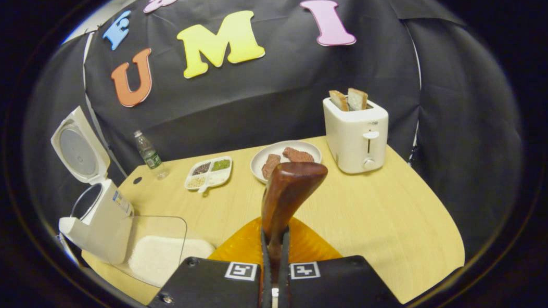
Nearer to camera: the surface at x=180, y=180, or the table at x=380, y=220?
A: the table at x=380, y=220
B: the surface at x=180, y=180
A
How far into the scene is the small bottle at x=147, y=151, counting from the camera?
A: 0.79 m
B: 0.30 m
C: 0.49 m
C
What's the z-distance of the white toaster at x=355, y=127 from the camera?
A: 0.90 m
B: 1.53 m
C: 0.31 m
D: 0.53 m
C
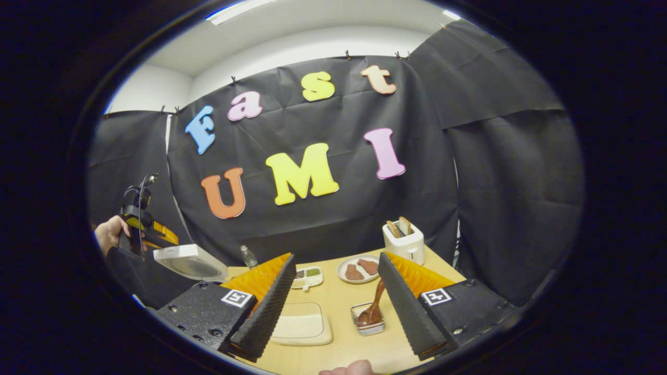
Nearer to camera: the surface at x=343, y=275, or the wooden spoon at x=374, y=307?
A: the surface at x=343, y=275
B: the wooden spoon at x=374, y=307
B
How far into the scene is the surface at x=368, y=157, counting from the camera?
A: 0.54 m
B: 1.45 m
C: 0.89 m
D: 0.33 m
C
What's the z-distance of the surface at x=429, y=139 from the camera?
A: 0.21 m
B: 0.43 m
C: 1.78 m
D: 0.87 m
D
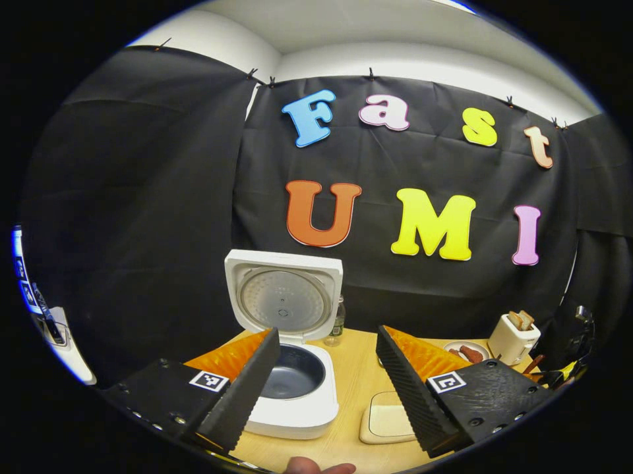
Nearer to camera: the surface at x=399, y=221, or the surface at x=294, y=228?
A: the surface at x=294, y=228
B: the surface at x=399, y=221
B
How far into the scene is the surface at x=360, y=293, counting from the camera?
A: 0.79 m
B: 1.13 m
A
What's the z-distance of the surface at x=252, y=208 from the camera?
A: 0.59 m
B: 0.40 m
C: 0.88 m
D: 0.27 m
C
